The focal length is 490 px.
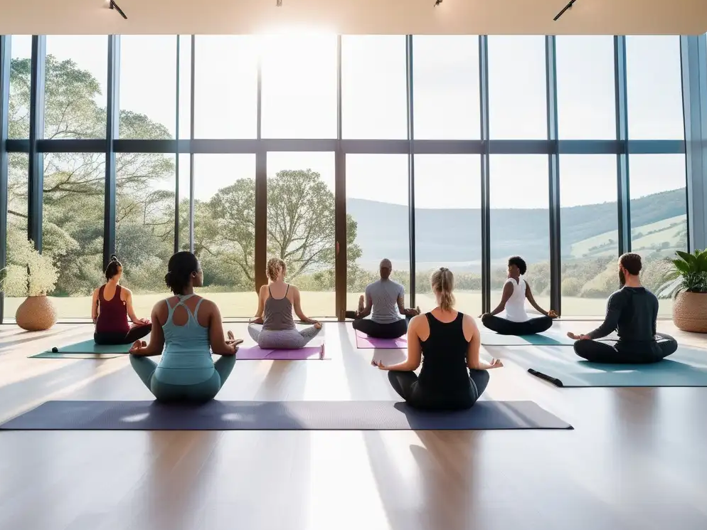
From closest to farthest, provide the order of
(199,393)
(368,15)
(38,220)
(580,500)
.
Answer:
(580,500)
(199,393)
(368,15)
(38,220)

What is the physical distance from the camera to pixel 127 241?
7.61 m

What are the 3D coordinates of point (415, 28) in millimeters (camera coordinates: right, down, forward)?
(665, -2525, 5246)

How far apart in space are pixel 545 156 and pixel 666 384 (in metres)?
5.14

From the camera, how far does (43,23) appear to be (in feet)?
16.4

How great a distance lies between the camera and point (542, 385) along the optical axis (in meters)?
3.60

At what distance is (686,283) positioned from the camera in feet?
21.4

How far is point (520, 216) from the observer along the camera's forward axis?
787 cm

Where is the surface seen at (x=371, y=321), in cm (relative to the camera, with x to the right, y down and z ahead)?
(21, 67, 578)

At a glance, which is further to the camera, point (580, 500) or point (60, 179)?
point (60, 179)

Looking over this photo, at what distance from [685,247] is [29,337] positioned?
9496 mm

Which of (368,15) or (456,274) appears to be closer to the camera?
(368,15)

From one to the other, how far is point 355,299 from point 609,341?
3.73m

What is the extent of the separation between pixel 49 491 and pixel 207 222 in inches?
243

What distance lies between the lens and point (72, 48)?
25.4ft

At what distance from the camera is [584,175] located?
7.90 meters

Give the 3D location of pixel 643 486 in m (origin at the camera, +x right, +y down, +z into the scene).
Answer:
(1.15, 0.88, 1.95)

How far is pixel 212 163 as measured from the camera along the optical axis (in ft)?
25.5

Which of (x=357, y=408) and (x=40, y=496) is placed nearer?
(x=40, y=496)

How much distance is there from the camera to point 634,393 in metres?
3.37

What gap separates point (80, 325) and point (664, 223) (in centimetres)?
919

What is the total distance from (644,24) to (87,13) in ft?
18.5

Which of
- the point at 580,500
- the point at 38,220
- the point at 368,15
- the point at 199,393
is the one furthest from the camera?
the point at 38,220
